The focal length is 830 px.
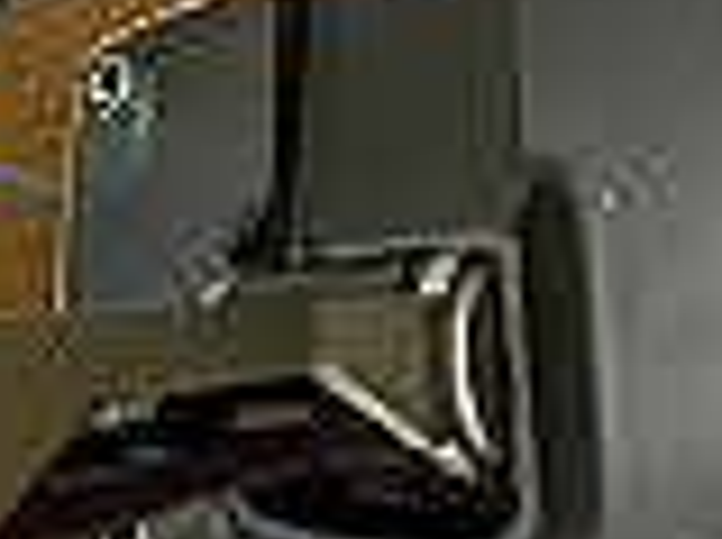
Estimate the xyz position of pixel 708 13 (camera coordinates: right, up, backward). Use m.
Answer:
(0.191, 0.141, -0.449)

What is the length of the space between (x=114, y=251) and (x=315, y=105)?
0.207 meters

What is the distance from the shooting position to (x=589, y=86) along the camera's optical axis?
0.475 metres

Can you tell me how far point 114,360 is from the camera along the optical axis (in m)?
0.265

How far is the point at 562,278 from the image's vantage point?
1.541 feet

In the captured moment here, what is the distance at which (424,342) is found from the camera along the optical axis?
41.4cm

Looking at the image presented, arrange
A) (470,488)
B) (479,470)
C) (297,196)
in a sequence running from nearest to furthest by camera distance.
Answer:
(479,470) → (470,488) → (297,196)

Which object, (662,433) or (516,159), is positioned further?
(516,159)

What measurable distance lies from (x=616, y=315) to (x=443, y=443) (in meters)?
0.121

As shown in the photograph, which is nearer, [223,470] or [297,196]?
[223,470]

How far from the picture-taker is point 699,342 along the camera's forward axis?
17.13 inches

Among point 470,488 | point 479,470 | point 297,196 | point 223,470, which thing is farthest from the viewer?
point 297,196

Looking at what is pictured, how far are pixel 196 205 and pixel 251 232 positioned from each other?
64 mm

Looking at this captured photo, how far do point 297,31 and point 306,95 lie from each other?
52 millimetres

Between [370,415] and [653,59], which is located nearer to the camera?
[370,415]

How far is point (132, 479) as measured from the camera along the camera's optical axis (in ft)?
1.012

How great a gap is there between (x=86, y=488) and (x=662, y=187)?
32.8cm

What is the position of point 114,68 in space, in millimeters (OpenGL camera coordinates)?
(-209, 171, -687)

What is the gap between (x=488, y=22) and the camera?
562 mm

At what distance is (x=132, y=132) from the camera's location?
685 millimetres

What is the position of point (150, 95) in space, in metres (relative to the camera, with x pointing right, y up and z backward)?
(-0.175, 0.145, -0.679)

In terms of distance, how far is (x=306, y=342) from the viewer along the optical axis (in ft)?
1.182

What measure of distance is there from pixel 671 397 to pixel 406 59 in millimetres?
299
